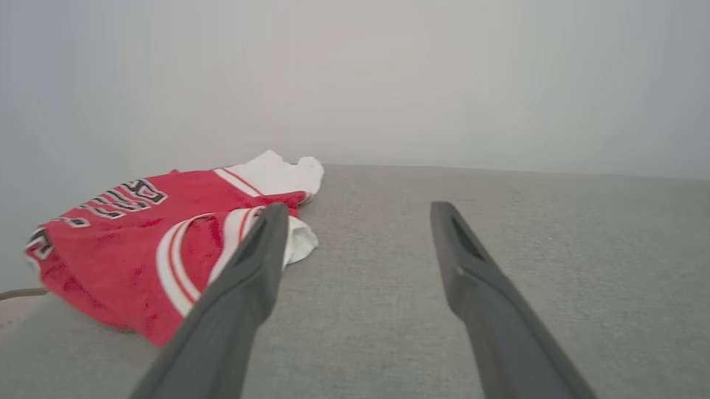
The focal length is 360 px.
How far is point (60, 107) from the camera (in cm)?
66.3
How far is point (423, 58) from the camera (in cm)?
57.7
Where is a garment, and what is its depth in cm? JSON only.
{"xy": [129, 254], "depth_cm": 27.0}
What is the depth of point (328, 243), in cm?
34.2
